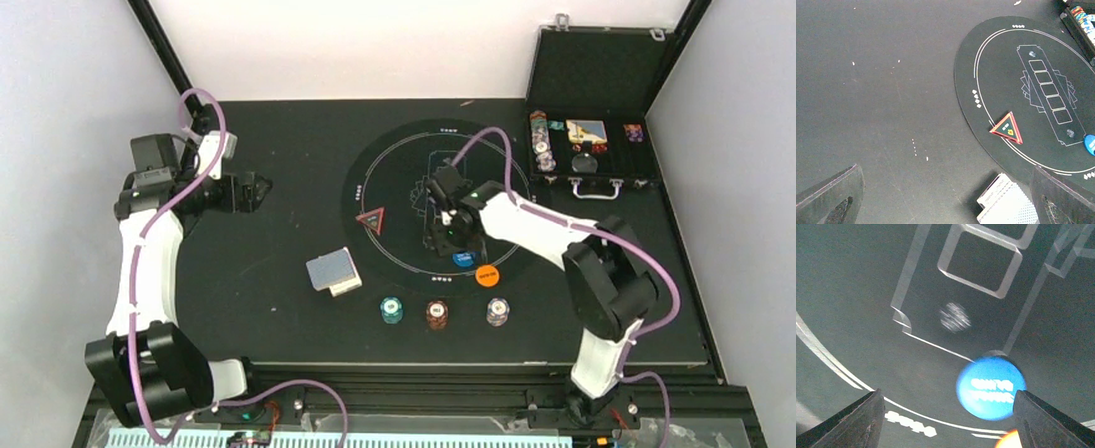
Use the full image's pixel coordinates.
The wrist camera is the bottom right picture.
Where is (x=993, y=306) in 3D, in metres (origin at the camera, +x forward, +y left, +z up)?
(0.127, -0.034, 0.021)

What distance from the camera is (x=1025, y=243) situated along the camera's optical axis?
0.118 meters

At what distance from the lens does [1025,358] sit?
5.19 inches

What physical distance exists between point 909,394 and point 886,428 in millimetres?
37

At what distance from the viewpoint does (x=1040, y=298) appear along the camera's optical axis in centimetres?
12.4

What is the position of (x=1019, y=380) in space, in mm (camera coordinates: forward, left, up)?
(131, -55, -32)

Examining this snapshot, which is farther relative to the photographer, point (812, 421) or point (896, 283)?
point (812, 421)

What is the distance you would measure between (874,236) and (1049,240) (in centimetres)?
11.5

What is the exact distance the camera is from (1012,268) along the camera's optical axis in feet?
0.398

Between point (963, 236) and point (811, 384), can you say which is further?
point (811, 384)

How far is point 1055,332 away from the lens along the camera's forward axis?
12.7 cm

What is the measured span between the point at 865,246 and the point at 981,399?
13.6cm

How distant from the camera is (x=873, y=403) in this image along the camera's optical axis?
0.082m

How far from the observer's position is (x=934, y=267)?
12.4cm

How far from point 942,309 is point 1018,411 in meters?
0.079

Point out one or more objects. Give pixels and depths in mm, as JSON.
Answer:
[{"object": "blue button", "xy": [990, 387], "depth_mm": 133}, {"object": "orange button", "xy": [1011, 440], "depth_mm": 142}]

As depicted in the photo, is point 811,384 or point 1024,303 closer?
point 1024,303

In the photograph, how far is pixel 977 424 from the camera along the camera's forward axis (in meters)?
0.144
